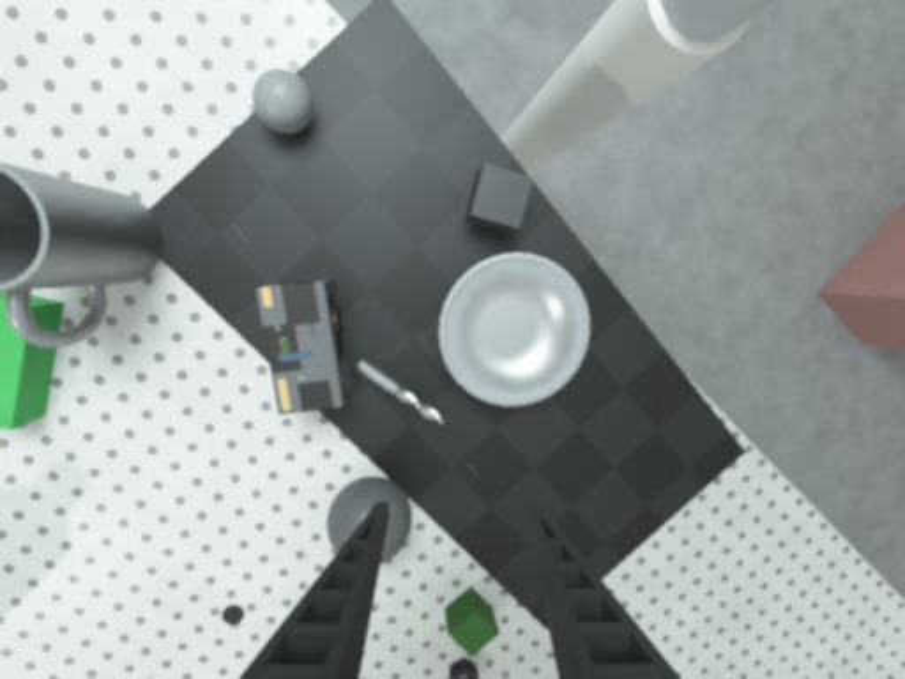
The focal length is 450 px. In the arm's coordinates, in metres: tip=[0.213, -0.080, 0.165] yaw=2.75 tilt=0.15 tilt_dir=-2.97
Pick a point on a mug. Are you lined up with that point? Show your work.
Mug: at (71, 246)
Where the gripper would land: (414, 339)
Gap right in the image ≈ -0.186 m
Gap up in the image ≈ 0.071 m
Image right, in the arm's axes = (cos(yaw), sin(yaw)) = (cos(2.75), sin(2.75)) = (-0.924, 0.382)
Image up, in the arm's axes = (-sin(yaw), cos(yaw)) = (-0.382, -0.924)
Move = gap right × image right + gap up × image up = -0.186 × (-0.924, 0.382) + 0.071 × (-0.382, -0.924) = (0.145, -0.137) m
Goal = tip + move = (0.213, -0.080) + (0.145, -0.137) = (0.358, -0.217) m
Distance to move = √(0.145² + (-0.137)²) = 0.199 m
Lined up (within 0.02 m)? 0.199 ≥ 0.02, so no
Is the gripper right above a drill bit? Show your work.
Drill bit: at (396, 389)
Where the gripper would land: (414, 339)
Gap right in the image ≈ -0.015 m
Gap up in the image ≈ -0.040 m
Image right, in the arm's axes = (cos(yaw), sin(yaw)) = (cos(2.75), sin(2.75)) = (-0.924, 0.382)
Image up, in the arm's axes = (-sin(yaw), cos(yaw)) = (-0.382, -0.924)
Move = gap right × image right + gap up × image up = -0.015 × (-0.924, 0.382) + (-0.040) × (-0.382, -0.924) = (0.029, 0.031) m
Goal = tip + move = (0.213, -0.080) + (0.029, 0.031) = (0.242, -0.049) m
Distance to move = √(0.029² + 0.031²) = 0.042 m
Lined up (within 0.02 m)? 0.042 ≥ 0.02, so no
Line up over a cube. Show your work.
Cube: at (497, 198)
Where the gripper would land: (414, 339)
Gap right in the image ≈ 0.061 m
Gap up in the image ≈ 0.107 m
Image right, in the arm's axes = (cos(yaw), sin(yaw)) = (cos(2.75), sin(2.75)) = (-0.924, 0.382)
Image up, in the arm's axes = (-sin(yaw), cos(yaw)) = (-0.382, -0.924)
Move = gap right × image right + gap up × image up = 0.061 × (-0.924, 0.382) + 0.107 × (-0.382, -0.924) = (-0.097, -0.076) m
Goal = tip + move = (0.213, -0.080) + (-0.097, -0.076) = (0.116, -0.156) m
Distance to move = √((-0.097)² + (-0.076)²) = 0.123 m
Lined up to begin with (within 0.02 m)? 0.123 ≥ 0.02, so no
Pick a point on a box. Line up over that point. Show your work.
Box: at (304, 345)
Where the gripper would land: (414, 339)
Gap right in the image ≈ -0.075 m
Gap up in the image ≈ 0.008 m
Image right, in the arm's axes = (cos(yaw), sin(yaw)) = (cos(2.75), sin(2.75)) = (-0.924, 0.382)
Image up, in the arm's axes = (-sin(yaw), cos(yaw)) = (-0.382, -0.924)
Move = gap right × image right + gap up × image up = -0.075 × (-0.924, 0.382) + 0.008 × (-0.382, -0.924) = (0.066, -0.036) m
Goal = tip + move = (0.213, -0.080) + (0.066, -0.036) = (0.279, -0.116) m
Distance to move = √(0.066² + (-0.036)²) = 0.075 m
Lined up to begin with (within 0.02 m)? 0.075 ≥ 0.02, so no
